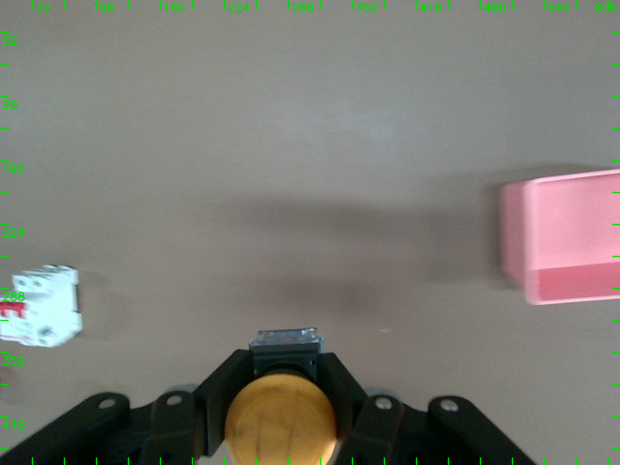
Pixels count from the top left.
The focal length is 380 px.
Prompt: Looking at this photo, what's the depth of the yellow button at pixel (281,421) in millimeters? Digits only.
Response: 130

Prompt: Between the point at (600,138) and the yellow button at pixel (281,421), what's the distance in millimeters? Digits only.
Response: 404

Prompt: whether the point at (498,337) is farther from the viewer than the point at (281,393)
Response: yes

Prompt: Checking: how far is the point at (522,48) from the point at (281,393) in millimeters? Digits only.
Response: 382

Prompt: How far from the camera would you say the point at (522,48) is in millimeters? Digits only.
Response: 352

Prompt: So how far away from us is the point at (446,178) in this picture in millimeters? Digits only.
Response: 378

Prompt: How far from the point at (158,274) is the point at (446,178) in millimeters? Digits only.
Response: 325

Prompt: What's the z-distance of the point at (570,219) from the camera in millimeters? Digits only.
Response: 375

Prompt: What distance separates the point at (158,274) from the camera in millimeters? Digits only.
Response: 416

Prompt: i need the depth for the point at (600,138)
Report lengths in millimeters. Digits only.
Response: 361

